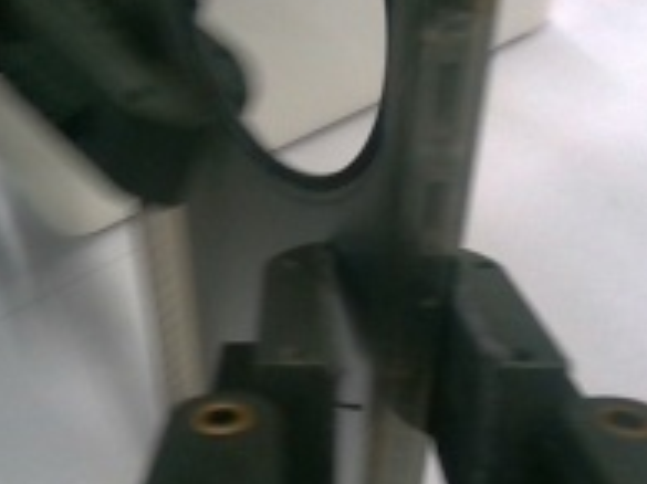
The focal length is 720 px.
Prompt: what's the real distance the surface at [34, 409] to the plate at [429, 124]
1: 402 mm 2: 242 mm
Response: 2

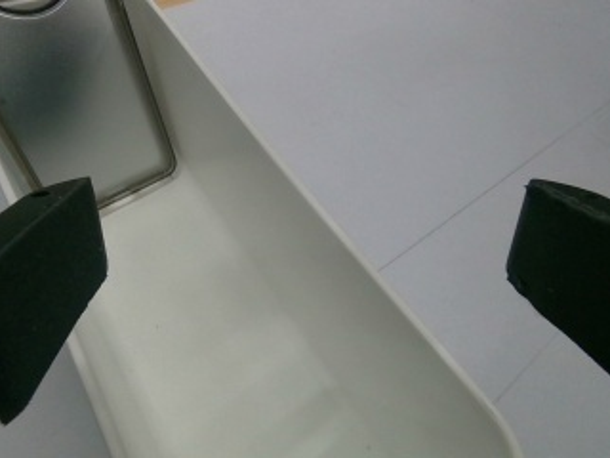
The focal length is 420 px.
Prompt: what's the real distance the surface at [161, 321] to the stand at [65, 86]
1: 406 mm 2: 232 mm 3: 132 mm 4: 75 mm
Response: 3

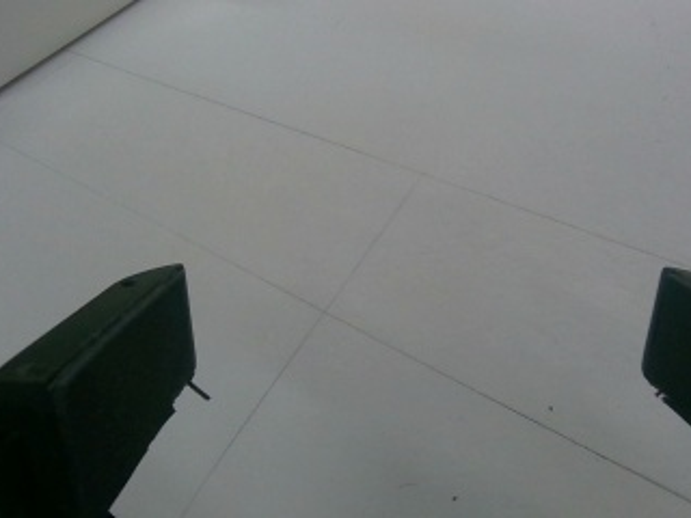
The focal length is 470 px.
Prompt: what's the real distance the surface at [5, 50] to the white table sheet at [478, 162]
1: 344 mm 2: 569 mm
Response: 1

